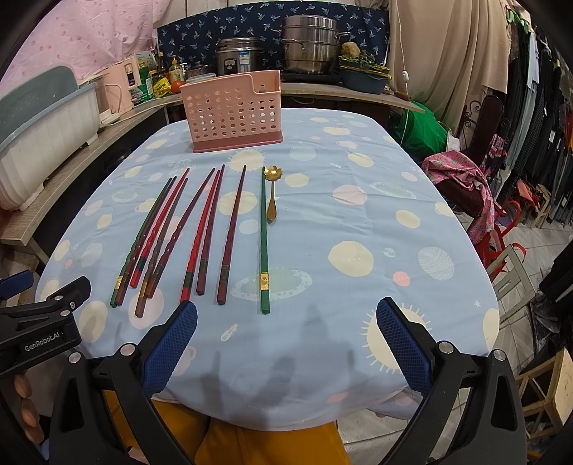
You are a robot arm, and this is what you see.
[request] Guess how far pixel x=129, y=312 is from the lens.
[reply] About 17.7 cm from the camera.
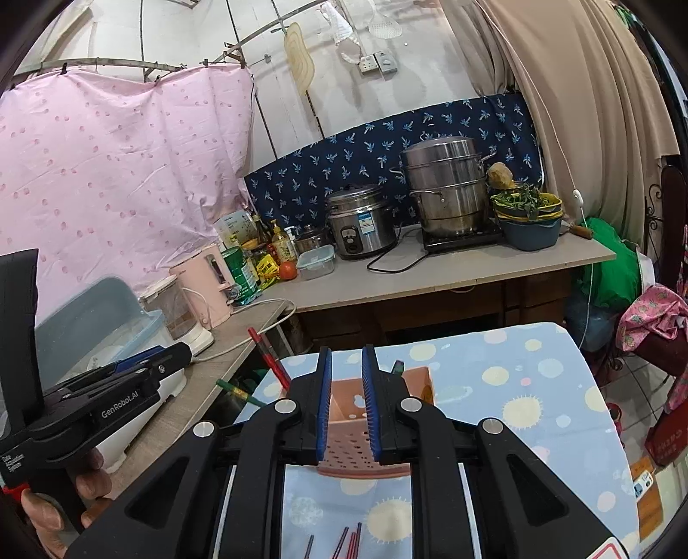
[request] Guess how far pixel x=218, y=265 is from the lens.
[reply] About 78.0 cm from the camera.
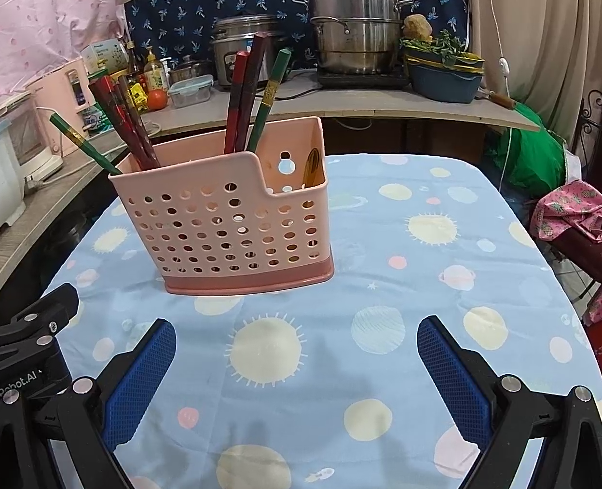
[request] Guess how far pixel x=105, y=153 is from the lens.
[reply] About 50.7 cm from the camera.
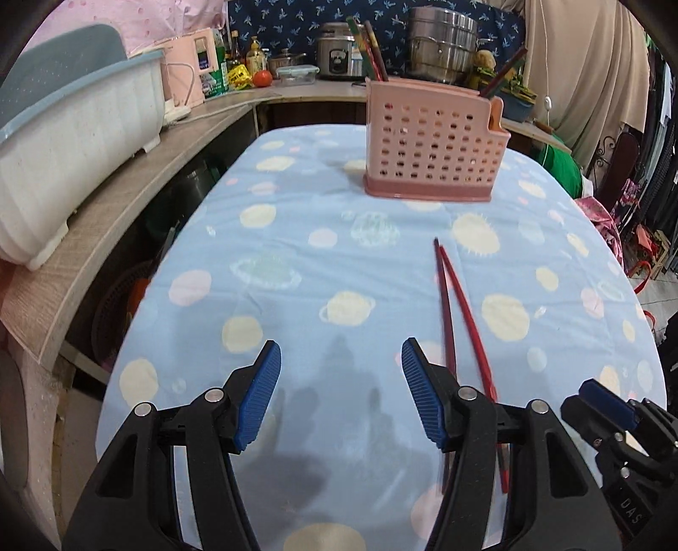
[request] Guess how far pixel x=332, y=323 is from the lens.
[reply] About 20.3 cm from the camera.
